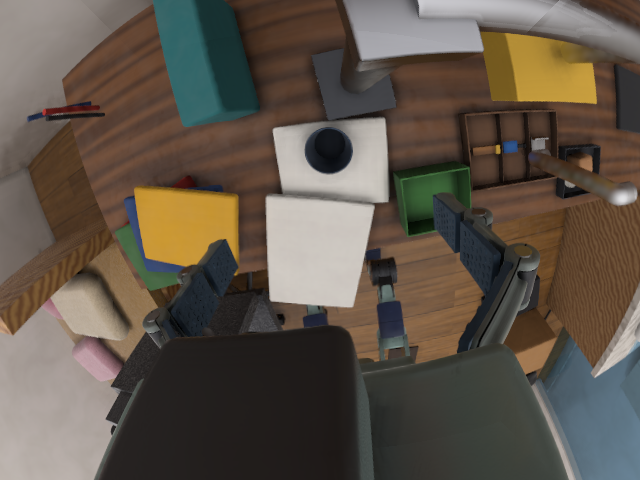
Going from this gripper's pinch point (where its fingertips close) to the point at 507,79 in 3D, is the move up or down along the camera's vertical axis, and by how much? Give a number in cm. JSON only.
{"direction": "up", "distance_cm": 17.6}

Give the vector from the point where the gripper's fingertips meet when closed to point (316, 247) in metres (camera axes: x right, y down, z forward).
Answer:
(-0.013, 0.019, 0.358)

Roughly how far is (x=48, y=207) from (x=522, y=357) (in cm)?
380.9

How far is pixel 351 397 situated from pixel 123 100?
0.665 metres

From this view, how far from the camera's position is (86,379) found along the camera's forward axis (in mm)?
1510

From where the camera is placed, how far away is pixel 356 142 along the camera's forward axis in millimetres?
445

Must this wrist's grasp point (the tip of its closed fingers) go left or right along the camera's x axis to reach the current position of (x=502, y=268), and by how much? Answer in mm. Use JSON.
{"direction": "right", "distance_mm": 62}

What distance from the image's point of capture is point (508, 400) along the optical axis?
32 mm

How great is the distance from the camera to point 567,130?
38.6cm

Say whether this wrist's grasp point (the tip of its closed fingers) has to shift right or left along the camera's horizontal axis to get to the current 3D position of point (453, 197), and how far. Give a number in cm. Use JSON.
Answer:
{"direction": "right", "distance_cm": 7.4}

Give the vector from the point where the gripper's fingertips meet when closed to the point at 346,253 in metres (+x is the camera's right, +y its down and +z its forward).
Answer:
(0.047, 0.032, 0.364)

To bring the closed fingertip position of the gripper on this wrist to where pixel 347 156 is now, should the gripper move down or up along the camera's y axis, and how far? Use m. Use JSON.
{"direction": "up", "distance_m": 0.121}

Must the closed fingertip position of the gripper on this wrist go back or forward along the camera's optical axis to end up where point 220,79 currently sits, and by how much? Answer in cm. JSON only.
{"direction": "forward", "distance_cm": 10.3}

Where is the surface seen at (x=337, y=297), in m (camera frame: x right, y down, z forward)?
(0.040, 0.131, 0.603)

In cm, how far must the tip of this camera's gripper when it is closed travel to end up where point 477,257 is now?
9.3

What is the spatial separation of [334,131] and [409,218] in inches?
8.76

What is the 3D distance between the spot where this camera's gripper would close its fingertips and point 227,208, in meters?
0.306

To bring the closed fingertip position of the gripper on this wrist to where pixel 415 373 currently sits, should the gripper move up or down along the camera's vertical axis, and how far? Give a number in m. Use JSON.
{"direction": "down", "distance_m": 0.029}

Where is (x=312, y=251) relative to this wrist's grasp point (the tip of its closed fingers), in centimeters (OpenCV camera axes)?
(-2.1, 2.8, 36.3)

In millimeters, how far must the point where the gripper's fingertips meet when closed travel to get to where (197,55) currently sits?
270
